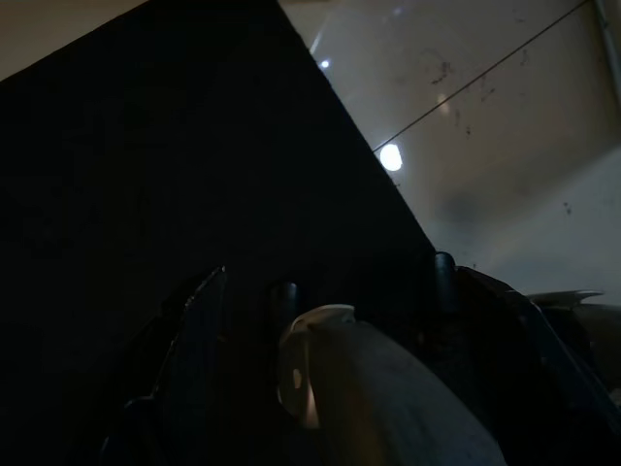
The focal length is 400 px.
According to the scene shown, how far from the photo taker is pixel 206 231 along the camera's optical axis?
0.63 metres

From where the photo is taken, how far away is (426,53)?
2.199 feet

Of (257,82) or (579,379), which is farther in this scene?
(257,82)

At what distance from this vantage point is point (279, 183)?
65.1 cm

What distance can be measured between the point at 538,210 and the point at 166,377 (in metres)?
0.75

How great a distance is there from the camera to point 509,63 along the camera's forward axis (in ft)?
2.23

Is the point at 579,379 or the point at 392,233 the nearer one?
the point at 579,379

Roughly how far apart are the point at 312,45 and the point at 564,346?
0.65 metres

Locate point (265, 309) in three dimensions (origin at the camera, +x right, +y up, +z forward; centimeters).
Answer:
(-7.9, -12.6, 64.5)

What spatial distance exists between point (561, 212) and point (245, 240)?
55.5 centimetres

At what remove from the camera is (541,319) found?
81 millimetres

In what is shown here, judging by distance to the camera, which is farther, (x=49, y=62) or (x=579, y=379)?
(x=49, y=62)

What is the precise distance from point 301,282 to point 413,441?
20.13 inches

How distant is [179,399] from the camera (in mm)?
75

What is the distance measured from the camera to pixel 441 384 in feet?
0.58

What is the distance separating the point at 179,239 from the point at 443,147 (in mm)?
463

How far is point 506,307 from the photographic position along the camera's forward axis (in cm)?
8.5

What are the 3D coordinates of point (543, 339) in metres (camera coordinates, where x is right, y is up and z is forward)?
(0.045, -0.021, 0.077)

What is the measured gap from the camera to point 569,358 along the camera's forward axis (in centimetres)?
7.4

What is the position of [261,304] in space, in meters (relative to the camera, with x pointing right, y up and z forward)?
(-0.085, -0.117, 0.642)

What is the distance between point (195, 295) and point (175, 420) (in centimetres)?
2.7
